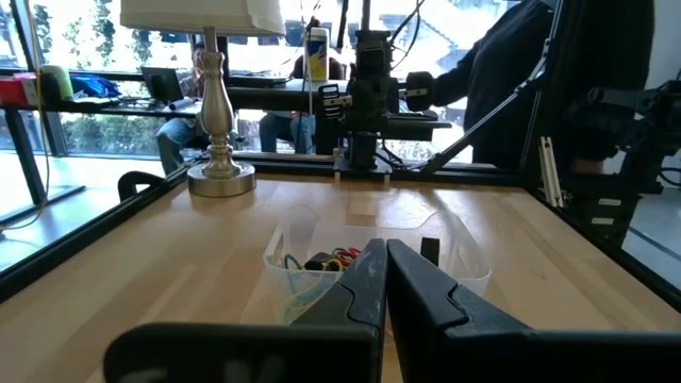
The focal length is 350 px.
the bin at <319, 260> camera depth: 36.7 cm
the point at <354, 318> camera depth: 6.0 cm
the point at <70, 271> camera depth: 38.8 cm
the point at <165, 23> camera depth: 53.2 cm
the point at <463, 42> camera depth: 237.5 cm
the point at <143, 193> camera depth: 58.1 cm
